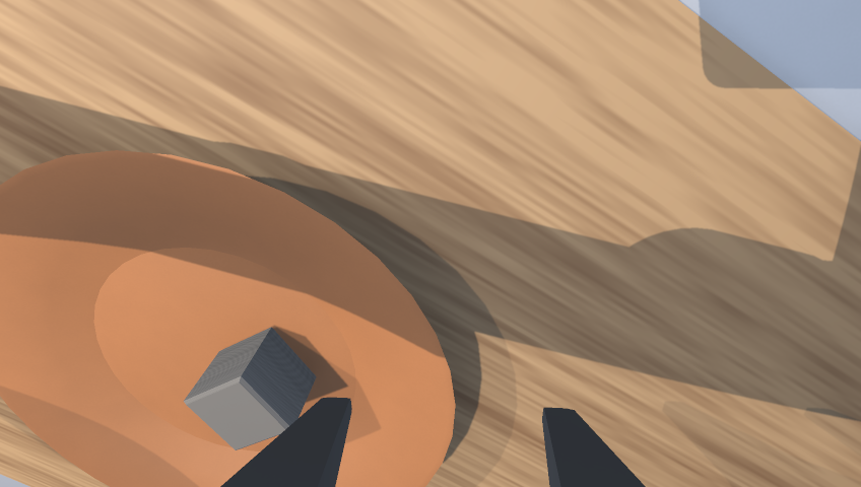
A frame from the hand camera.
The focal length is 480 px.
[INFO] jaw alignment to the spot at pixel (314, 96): left by 5.0cm / up by 5.2cm
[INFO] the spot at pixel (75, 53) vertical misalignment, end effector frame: up by 6.5cm
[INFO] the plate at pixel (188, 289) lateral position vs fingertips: left by 11.5cm
